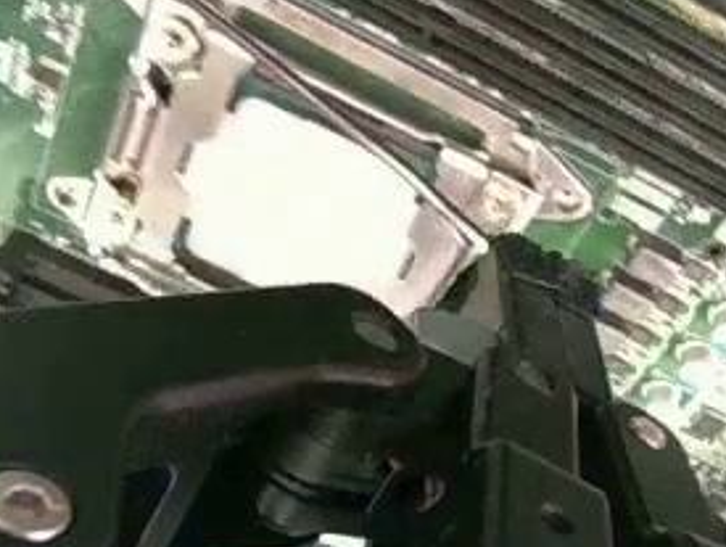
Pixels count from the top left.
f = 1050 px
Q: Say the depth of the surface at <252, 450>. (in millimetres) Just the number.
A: 107
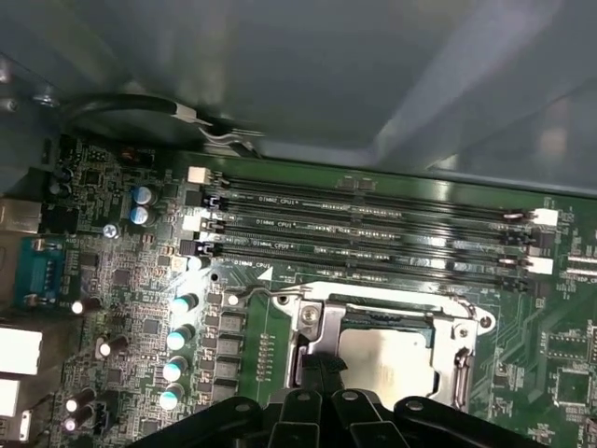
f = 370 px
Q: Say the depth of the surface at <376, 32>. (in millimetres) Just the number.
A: 70
